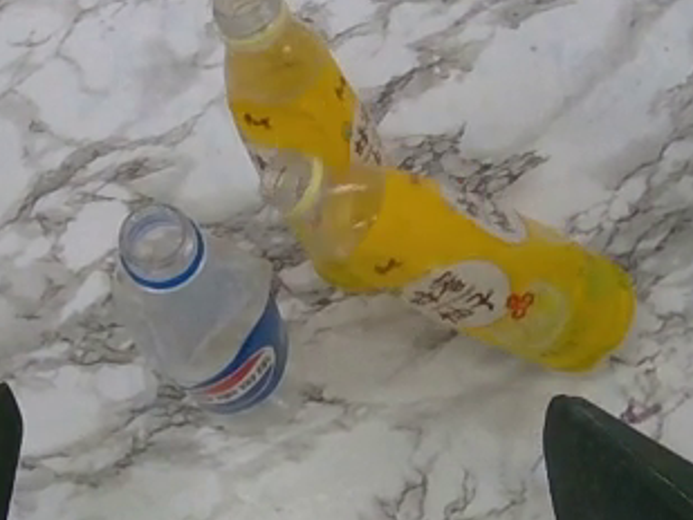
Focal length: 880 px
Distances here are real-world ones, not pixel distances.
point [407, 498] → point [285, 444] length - 3.0in
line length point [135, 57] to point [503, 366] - 13.1in
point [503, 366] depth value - 20.5in
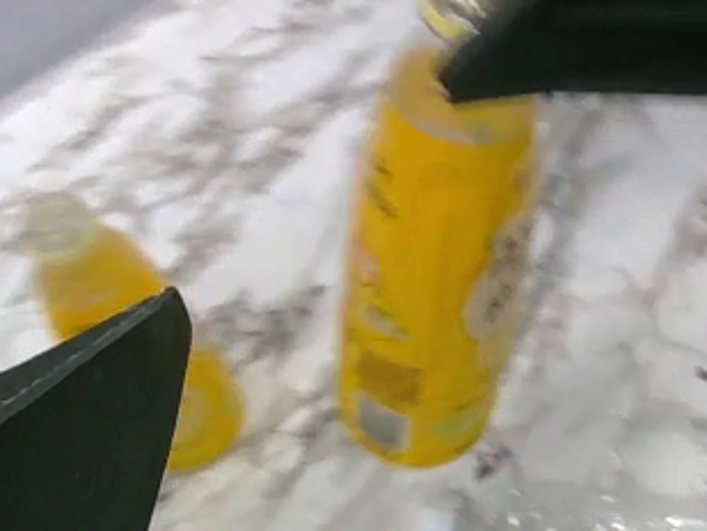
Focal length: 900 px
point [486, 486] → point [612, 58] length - 14.4in
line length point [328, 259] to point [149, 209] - 5.7in
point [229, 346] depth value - 24.2in
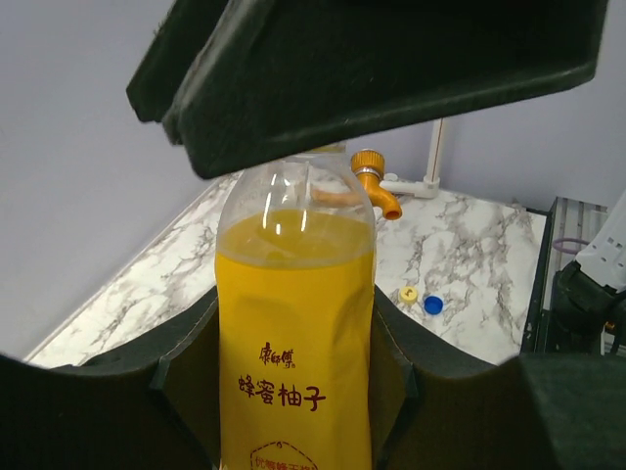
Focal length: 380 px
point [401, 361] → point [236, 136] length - 2.0in
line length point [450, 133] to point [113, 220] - 27.7in
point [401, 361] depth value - 2.9in
